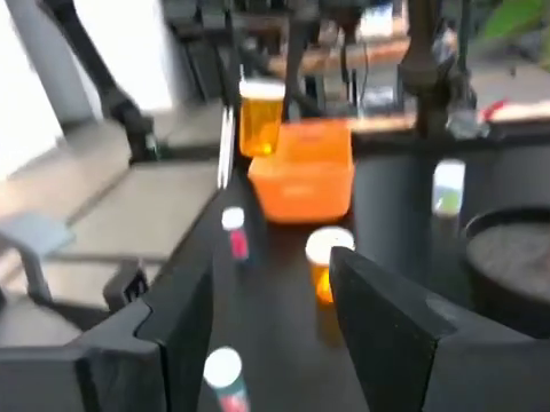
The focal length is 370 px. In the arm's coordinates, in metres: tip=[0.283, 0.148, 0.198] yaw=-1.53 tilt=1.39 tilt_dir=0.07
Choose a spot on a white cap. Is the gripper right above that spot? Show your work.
White cap: pixel (221, 370)
Going straight down, the gripper lands: below the image
Gap right in the image ≈ -0.053 m
Gap up in the image ≈ 0.080 m
Image right, in the arm's axes = (cos(yaw), sin(yaw)) = (cos(-1.53), sin(-1.53)) = (0.041, -0.999)
Image up, in the arm's axes = (-sin(yaw), cos(yaw)) = (0.999, 0.041)
Move = gap right · image right + gap up · image up = -0.053 · (0.041, -0.999) + 0.080 · (0.999, 0.041) = (0.078, 0.056) m
New position = tip + move = (0.283, 0.148) + (0.078, 0.056) = (0.361, 0.204) m
Distance to move = √(0.078² + 0.056²) = 0.096 m
Lined up (within 0.02 m)? 0.096 ≥ 0.02, so no
